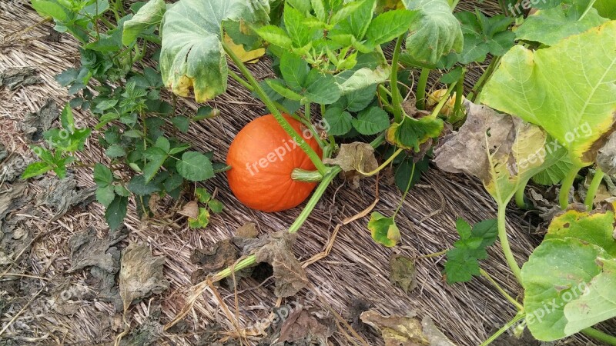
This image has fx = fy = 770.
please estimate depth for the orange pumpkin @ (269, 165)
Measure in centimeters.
It's 152.6 centimeters away.
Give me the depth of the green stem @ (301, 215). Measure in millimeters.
Depth: 1532 millimeters.
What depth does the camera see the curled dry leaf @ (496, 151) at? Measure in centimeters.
It's 138.4 centimeters away.
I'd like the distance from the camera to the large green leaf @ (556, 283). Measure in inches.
Estimated at 49.8 inches.
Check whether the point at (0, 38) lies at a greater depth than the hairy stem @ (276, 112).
yes
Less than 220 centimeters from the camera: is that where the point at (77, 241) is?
yes
